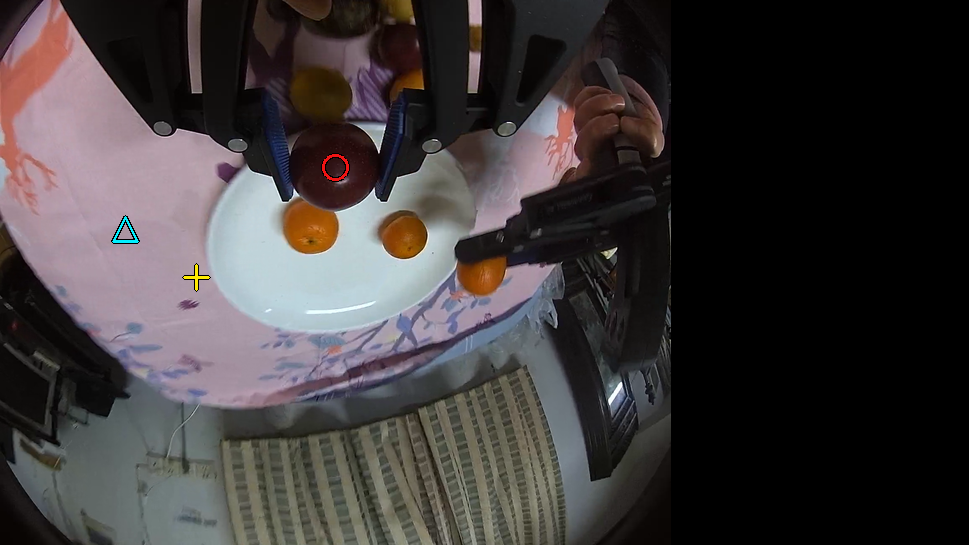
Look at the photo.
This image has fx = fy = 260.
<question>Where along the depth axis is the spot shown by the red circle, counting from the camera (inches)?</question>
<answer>3.9</answer>
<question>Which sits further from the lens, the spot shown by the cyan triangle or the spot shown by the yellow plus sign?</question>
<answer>spot shown by the yellow plus sign</answer>
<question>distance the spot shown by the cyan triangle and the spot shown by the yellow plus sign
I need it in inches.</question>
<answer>3.7</answer>
